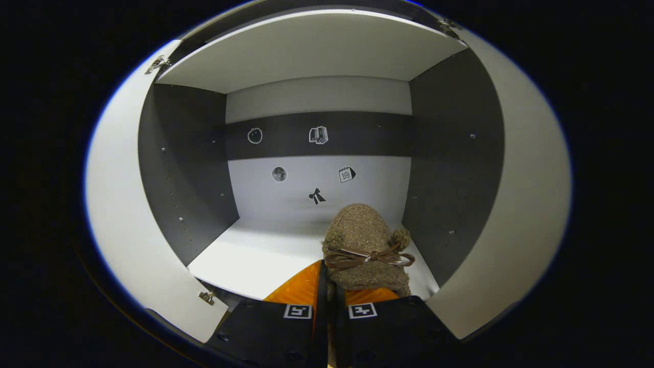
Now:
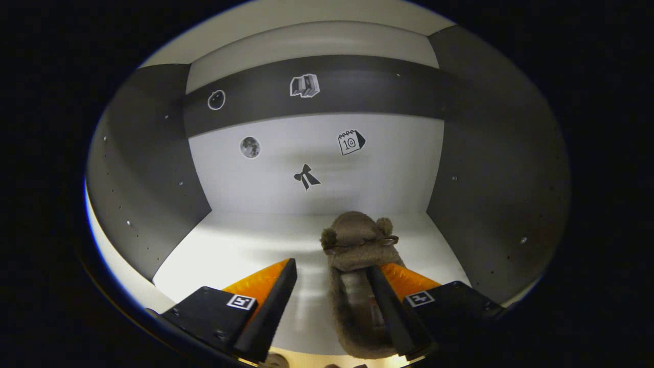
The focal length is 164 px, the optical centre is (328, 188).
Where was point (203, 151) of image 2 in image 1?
[243, 172]
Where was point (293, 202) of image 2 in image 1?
[305, 213]
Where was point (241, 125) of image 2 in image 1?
[274, 158]
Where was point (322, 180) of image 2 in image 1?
[327, 199]
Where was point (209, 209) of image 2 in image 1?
[238, 217]
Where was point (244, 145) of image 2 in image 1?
[275, 172]
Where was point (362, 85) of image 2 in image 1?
[355, 136]
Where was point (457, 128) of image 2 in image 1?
[421, 160]
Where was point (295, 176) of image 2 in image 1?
[309, 195]
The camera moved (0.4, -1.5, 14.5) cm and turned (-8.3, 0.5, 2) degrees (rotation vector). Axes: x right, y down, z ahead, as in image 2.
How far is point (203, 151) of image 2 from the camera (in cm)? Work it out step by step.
Same point in image 1: (243, 172)
Lens distortion: too large to triangulate
Depth by eye ≈ 26.5 cm
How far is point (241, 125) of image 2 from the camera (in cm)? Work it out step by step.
Same point in image 1: (274, 158)
Lens distortion: too large to triangulate
Depth by eye ≈ 24.3 cm
